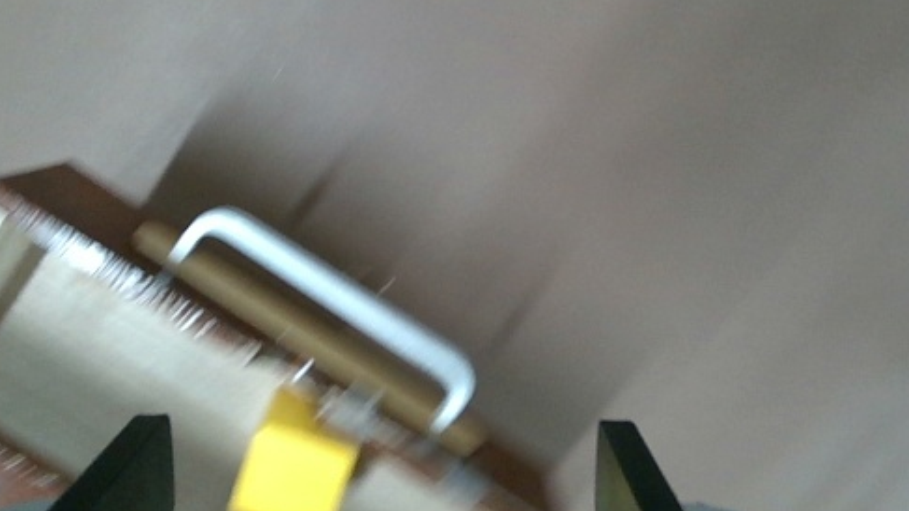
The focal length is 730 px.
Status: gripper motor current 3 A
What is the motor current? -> 3 A
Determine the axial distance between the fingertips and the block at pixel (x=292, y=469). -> about 19cm
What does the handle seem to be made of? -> The handle seems to be made of metal.
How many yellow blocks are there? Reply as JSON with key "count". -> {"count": 1}
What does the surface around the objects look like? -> It is a plain, greyish-beige surface with soft shadows on it.
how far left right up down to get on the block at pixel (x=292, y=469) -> left: 6cm, then down: 11cm
